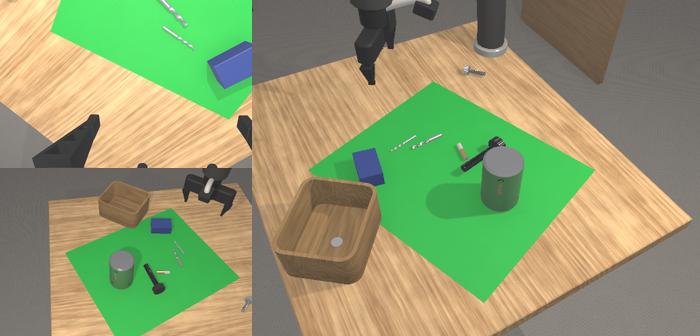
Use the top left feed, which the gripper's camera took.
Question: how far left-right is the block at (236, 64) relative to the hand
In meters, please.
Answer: 0.121 meters right

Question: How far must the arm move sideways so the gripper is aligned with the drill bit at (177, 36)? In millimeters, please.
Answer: 29 millimeters right

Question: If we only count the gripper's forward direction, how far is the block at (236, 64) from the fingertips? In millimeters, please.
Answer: 140 millimeters

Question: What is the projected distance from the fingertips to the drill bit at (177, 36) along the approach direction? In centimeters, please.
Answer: 17.1 centimeters

